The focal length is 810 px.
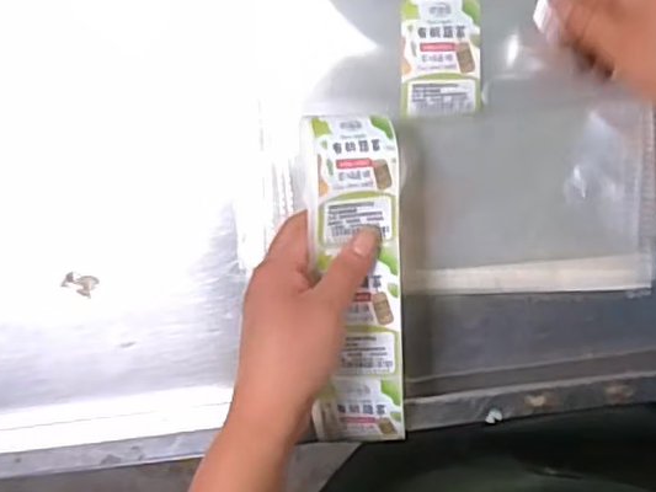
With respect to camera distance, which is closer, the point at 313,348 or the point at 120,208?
the point at 313,348

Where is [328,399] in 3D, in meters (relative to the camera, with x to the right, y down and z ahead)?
(0.000, 0.097, 0.511)

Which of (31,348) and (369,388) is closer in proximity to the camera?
(369,388)

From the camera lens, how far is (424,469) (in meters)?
0.529

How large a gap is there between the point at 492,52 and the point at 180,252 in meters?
0.251

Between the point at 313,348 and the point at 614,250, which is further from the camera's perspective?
the point at 614,250

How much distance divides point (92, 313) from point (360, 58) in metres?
0.253

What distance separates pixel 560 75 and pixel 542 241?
110mm

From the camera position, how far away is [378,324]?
1.606ft

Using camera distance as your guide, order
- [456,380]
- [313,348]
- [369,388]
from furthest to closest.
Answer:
1. [456,380]
2. [369,388]
3. [313,348]

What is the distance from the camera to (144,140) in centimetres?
54.5

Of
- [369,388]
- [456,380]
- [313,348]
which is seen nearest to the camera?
[313,348]

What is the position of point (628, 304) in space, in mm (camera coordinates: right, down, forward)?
(200, 39, 529)

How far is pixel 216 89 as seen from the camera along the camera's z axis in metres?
0.535

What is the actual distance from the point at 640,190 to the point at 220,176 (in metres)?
0.278

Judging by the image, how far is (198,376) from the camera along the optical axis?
581 mm

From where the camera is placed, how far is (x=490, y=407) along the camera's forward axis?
520 millimetres

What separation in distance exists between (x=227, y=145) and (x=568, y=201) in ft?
0.754

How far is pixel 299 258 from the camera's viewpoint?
467 mm

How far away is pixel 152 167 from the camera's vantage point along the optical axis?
552 mm

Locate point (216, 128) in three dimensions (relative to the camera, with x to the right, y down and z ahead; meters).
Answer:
(-0.074, -0.078, 0.541)

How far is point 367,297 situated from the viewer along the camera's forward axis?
48.8 centimetres

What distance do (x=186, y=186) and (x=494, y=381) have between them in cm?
24.9
